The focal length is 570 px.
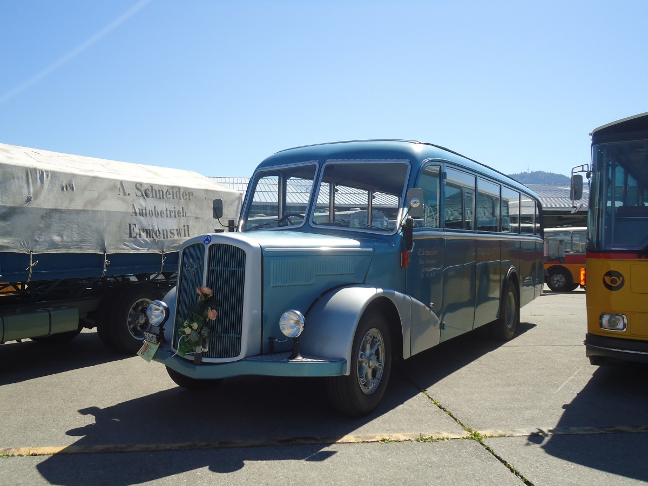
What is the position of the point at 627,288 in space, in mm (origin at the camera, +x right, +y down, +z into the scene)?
(2917, 433, 5492)

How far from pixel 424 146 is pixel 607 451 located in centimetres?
346

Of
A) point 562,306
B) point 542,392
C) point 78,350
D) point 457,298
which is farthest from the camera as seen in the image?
point 562,306

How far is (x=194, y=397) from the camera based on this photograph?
18.6ft

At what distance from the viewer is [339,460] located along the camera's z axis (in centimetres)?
402

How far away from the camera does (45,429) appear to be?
4781 mm

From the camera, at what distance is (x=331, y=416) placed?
503 cm

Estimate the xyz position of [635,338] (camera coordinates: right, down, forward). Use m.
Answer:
(2.96, 0.91, 5.43)

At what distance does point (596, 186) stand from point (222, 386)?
14.5ft

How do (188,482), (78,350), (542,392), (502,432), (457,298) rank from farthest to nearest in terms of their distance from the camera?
(78,350) → (457,298) → (542,392) → (502,432) → (188,482)

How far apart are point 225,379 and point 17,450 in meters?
2.40

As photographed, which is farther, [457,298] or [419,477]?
[457,298]

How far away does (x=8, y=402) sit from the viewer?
220 inches

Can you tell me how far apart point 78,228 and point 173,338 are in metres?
2.93

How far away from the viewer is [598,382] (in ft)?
20.5

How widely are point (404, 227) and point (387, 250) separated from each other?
0.30 metres

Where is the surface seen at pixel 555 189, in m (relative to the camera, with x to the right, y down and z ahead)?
(19.35, -4.48, 47.72)

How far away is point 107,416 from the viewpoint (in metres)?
5.09

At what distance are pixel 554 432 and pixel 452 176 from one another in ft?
10.6

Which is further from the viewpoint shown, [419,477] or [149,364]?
[149,364]

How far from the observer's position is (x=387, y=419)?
16.3 ft

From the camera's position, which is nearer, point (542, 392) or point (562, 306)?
point (542, 392)

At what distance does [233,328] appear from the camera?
15.4 ft
